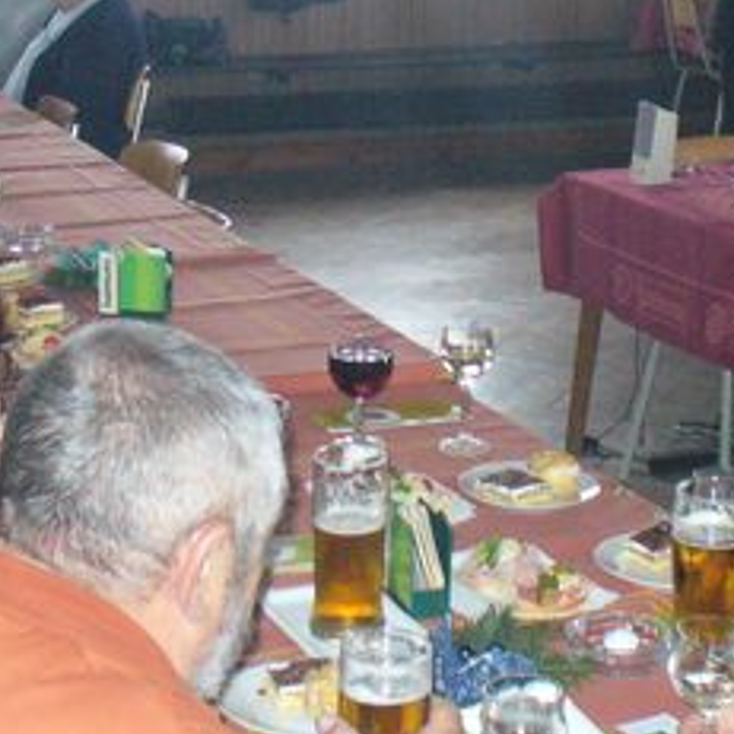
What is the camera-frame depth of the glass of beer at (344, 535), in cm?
222.1
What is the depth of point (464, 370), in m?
2.90
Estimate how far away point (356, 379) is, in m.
2.71
